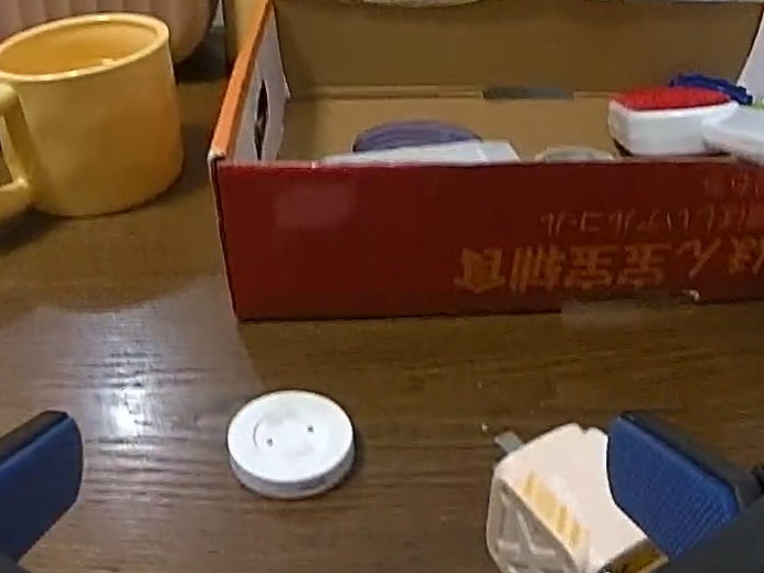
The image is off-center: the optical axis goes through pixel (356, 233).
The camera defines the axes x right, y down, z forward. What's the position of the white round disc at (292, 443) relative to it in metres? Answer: (-0.018, 0.072, 0.255)
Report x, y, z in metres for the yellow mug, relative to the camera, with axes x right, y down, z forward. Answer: (-0.121, -0.056, 0.364)
